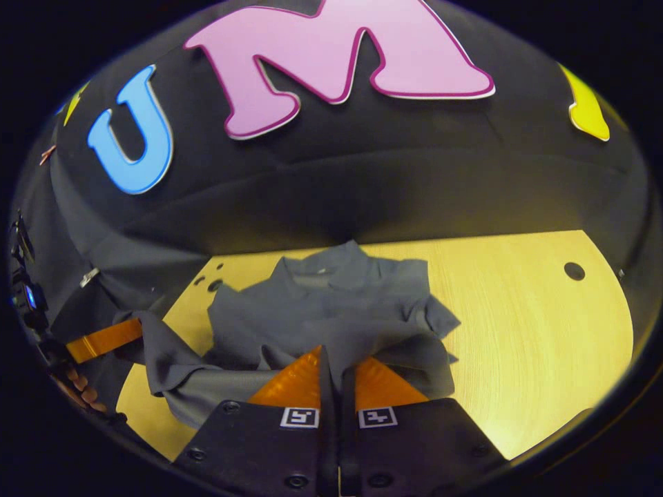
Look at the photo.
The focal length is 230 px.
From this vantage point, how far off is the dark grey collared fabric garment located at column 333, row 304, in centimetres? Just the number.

36.4

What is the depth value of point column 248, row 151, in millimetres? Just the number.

289

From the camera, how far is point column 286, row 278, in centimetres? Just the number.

45.4

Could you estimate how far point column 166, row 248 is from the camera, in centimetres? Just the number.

60.0

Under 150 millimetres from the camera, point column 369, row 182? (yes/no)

no

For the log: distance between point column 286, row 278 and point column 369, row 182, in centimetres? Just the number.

27.5

